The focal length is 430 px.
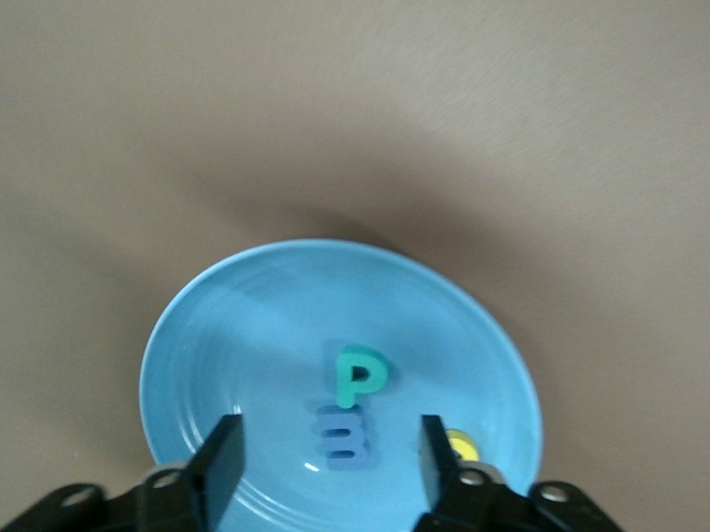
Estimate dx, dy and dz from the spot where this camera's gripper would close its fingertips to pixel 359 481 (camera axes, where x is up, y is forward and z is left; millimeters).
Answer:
(-54, 72, -11)

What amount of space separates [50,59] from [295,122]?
121 mm

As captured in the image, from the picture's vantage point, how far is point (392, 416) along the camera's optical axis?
22.3 centimetres

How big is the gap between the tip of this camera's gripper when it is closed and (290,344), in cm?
6.5

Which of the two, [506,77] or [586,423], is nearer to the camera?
[506,77]

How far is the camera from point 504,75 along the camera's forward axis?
17.5 centimetres

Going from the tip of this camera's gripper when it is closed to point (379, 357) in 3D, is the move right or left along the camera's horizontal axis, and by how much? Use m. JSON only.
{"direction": "right", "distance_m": 0.021}

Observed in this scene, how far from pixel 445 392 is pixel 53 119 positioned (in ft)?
0.770

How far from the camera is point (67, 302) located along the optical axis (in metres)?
0.237

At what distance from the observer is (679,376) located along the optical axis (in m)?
0.201

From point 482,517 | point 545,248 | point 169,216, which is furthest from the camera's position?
point 169,216

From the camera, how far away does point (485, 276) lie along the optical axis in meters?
0.200

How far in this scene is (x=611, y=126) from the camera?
0.175 meters

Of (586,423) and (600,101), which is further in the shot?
(586,423)

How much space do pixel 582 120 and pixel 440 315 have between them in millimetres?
101

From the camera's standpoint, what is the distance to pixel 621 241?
0.614 feet

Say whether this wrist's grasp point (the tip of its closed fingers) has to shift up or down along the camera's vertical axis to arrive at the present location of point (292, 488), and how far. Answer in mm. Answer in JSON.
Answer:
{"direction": "down", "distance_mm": 62}

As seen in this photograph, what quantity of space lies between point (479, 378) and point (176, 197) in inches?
6.74

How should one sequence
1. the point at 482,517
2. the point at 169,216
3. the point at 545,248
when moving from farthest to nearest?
the point at 169,216, the point at 545,248, the point at 482,517

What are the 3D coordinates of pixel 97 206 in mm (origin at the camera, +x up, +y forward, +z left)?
(33, 218, 133)

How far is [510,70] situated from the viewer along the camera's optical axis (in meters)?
0.174

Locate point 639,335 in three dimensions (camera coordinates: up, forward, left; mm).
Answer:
(-30, 198, -131)

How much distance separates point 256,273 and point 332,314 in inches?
1.62

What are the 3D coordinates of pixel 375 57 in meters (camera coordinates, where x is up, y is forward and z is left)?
(0.090, 0.179, -0.007)

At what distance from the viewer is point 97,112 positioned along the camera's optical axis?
20.3 cm

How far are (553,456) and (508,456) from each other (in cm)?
3.3

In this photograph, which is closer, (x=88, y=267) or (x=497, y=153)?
(x=497, y=153)
